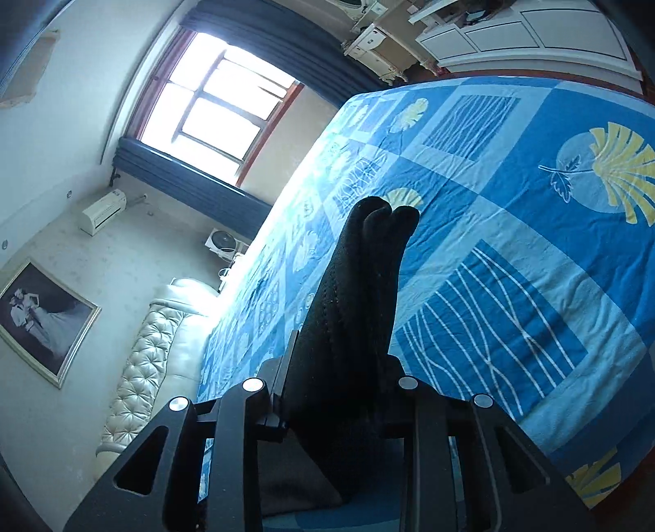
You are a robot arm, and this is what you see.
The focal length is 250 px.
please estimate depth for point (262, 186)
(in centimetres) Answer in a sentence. The camera is separated from point (262, 186) by 299.6 centimetres.
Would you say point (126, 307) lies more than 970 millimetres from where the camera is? yes
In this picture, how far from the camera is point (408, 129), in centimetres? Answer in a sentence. Measured from the camera, point (408, 129) is 47.0 centimetres away.
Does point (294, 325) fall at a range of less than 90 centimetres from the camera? yes
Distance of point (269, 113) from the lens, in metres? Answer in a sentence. Seen from the camera, point (269, 113) lies at a depth of 2.591 metres.
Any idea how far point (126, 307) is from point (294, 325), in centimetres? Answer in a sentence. The direct distance between point (126, 307) and point (294, 325) works out to 204.8 centimetres.
